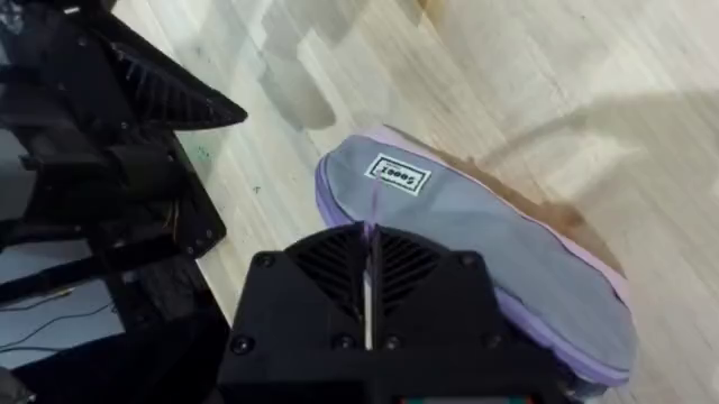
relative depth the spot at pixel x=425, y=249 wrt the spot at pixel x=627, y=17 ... -7 cm.
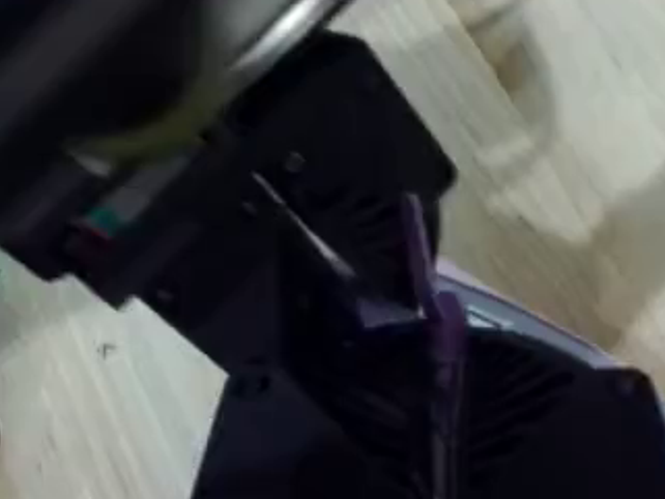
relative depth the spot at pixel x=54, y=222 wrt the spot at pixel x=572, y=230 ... -14 cm.
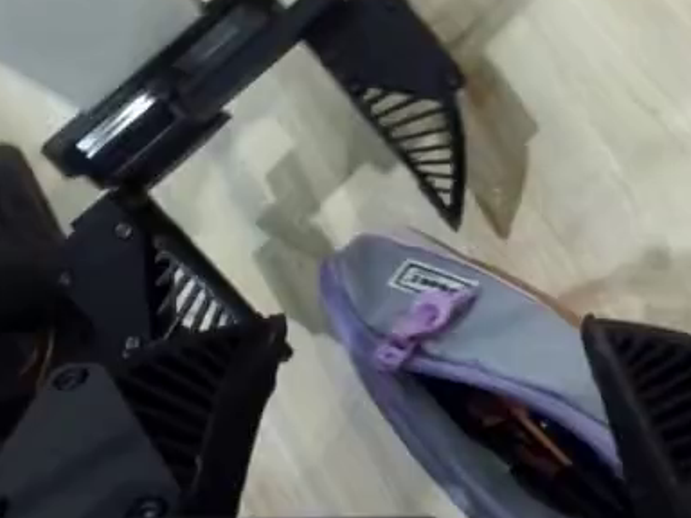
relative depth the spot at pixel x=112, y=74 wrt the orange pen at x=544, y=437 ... -4 cm.
